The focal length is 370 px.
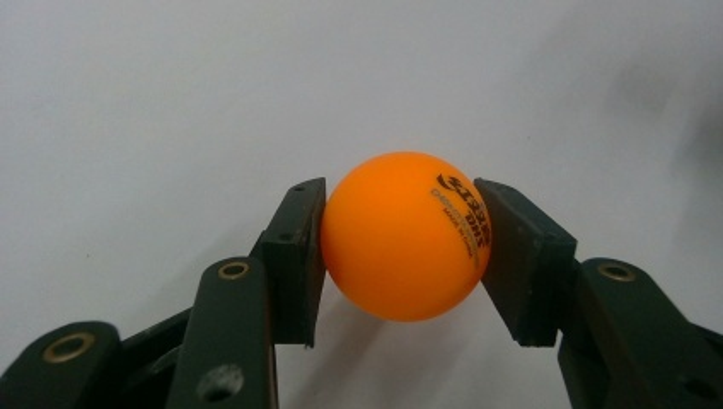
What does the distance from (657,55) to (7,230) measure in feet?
1.09

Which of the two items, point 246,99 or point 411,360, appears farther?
point 246,99

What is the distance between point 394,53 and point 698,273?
0.17 metres

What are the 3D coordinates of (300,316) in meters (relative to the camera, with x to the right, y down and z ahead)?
(-0.012, 0.022, 0.074)

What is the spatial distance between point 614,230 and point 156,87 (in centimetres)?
21.3

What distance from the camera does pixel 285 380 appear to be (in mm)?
110

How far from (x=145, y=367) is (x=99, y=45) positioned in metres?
0.19

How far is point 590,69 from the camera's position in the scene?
0.685ft

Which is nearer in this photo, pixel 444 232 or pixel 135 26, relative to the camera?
pixel 444 232

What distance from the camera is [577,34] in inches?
8.91

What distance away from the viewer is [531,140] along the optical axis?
0.573 ft

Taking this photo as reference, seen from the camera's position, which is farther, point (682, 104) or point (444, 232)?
point (682, 104)

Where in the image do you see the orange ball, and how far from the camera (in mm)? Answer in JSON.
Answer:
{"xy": [404, 236], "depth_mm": 68}

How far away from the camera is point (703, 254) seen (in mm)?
148

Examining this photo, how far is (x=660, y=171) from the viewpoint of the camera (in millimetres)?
171

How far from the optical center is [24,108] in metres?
0.16

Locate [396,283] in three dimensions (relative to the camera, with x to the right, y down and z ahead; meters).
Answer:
(0.007, 0.015, 0.070)

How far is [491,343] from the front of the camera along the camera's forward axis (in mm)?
121
